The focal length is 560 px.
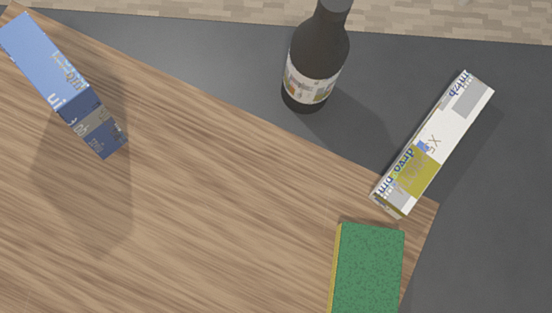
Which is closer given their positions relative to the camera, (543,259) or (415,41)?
(543,259)

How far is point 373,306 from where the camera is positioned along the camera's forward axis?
603 millimetres

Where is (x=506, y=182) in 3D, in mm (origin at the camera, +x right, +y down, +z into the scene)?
(286, 32, 690)

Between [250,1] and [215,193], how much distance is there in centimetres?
102.2

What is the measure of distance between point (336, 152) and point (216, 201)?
15.9 cm

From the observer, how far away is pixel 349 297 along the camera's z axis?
1.979 ft

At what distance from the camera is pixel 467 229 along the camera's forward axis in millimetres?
672

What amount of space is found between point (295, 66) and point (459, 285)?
0.324m

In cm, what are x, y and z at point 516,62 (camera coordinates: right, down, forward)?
(31.6, -12.3, 73.1)

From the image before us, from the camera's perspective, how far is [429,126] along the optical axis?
656mm

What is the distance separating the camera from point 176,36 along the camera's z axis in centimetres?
70.6

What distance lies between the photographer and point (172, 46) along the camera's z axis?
2.306ft

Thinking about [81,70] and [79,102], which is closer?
[79,102]

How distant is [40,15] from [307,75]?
1.190ft

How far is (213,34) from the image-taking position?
2.331 feet

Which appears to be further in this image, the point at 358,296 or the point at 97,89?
the point at 97,89

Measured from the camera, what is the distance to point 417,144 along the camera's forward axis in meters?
0.650
